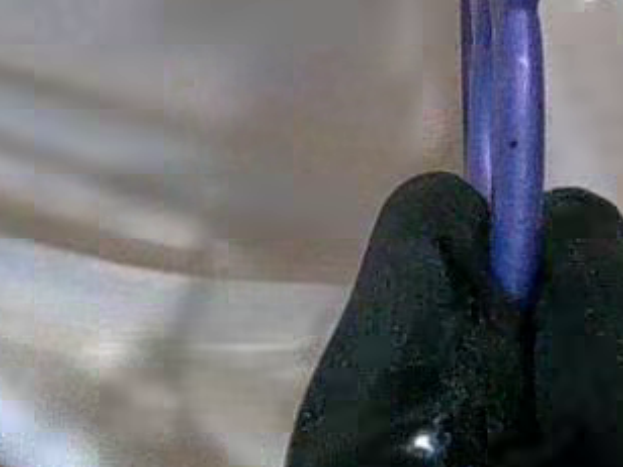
(1) Find the depth of pixel (446, 284). Tell me briefly.
Solution: Depth: 7.0 cm.
(2) Between pixel (381, 277) and pixel (176, 221), how much farther out is the latter? Tell me briefly.
Solution: Looks like 14.5 cm.
(3) Please give distance of pixel (494, 304) from pixel (45, 134). Tell me briefly.
Solution: Somewhere around 16.5 cm.
(4) Which of pixel (494, 304) and pixel (45, 134) is at the front, depth-wise? Tell me briefly.
Solution: Pixel (494, 304) is nearer.
